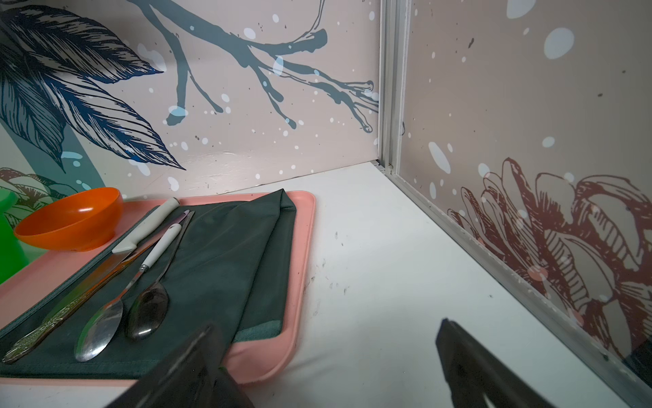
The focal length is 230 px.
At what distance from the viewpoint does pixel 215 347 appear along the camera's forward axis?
0.097m

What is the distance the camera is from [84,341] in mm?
220

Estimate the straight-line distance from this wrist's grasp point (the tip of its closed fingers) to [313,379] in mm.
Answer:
124

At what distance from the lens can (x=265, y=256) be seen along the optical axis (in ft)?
0.931

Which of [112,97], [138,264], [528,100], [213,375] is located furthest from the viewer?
[112,97]

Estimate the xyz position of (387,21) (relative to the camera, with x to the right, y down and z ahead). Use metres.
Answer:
(0.108, -0.301, 0.411)

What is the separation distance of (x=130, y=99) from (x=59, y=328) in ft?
1.109

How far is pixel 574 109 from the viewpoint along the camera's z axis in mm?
209

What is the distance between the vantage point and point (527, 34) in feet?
0.758

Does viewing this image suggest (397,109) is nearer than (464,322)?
No

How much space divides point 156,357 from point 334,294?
0.169 m

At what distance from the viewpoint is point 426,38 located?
1.209ft

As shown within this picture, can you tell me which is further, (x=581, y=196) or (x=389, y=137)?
(x=389, y=137)

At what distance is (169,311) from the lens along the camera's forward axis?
23.9cm

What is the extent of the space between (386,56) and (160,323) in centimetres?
51.0

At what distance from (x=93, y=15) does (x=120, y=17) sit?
3.4cm

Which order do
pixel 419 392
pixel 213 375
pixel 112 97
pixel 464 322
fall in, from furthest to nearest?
pixel 112 97 → pixel 464 322 → pixel 419 392 → pixel 213 375

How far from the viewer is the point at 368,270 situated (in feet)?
0.876

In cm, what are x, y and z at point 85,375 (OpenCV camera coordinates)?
(-21.2, 14.2, 20.0)

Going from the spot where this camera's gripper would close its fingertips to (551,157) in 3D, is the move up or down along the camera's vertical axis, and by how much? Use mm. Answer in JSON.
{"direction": "up", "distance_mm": 93}

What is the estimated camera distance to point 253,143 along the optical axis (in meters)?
0.481

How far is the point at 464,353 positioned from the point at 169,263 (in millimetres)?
326

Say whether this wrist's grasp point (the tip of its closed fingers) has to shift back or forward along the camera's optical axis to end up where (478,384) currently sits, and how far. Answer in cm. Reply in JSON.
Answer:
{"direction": "back", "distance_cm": 2.6}

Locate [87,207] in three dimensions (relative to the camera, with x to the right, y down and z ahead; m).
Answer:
(-0.384, 0.009, 0.364)

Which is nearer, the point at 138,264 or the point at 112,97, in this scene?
the point at 138,264

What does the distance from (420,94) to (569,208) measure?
0.891 feet

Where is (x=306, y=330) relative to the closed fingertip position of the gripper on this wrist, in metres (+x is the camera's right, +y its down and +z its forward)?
(-0.021, 0.064, 0.123)
